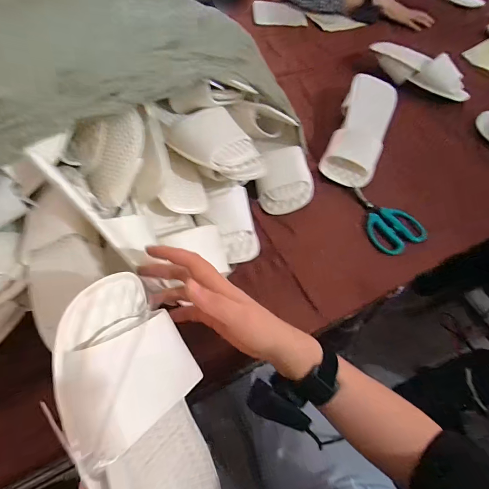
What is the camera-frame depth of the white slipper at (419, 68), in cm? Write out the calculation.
Edges: (369, 49), (463, 78)
Actual size across the view ≈ 23.9 cm
Size in pixels = √((463 − 369)² + (78 − 49)²) = 98 px
Focal length ≈ 320 px
Depth = focal length × actual size ÷ size in pixels = 320 × 23.9 ÷ 98 = 78.0 cm
